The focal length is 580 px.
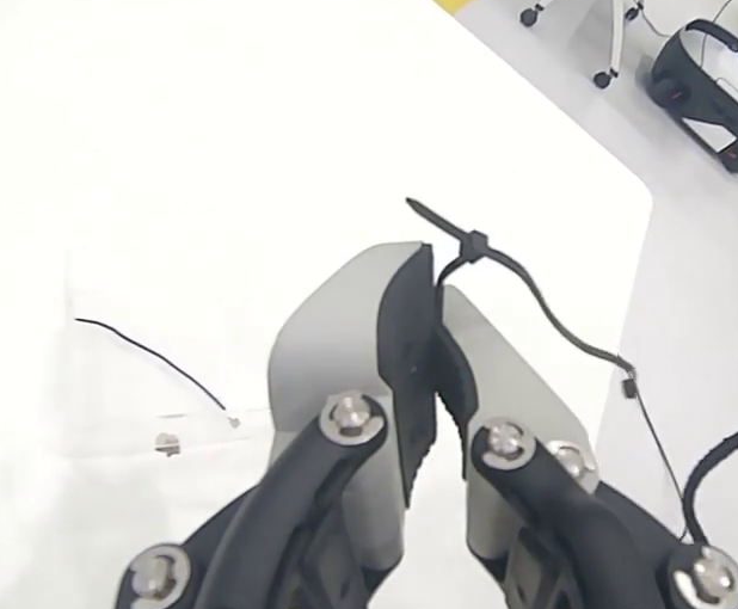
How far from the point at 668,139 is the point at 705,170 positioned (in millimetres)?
212

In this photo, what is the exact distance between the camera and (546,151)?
601 millimetres

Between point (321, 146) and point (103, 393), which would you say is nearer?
point (103, 393)

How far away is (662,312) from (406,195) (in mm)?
1536

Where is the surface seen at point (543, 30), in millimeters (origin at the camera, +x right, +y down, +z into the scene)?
(735, -1161, 2306)

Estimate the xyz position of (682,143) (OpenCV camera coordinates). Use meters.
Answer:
(1.361, -0.700, 2.332)

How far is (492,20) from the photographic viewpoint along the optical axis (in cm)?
214.8

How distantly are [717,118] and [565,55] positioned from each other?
69.6 centimetres

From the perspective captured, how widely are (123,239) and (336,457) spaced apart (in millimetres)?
305

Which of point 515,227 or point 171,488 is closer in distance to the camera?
point 171,488

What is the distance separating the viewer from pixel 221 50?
45.9 cm

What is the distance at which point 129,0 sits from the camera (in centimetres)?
44.2

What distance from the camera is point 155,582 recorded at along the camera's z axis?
76 mm

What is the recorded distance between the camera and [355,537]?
92 mm

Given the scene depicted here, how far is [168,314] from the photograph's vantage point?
0.33 m

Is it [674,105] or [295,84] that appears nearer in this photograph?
[295,84]

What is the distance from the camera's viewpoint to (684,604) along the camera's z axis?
0.07 m
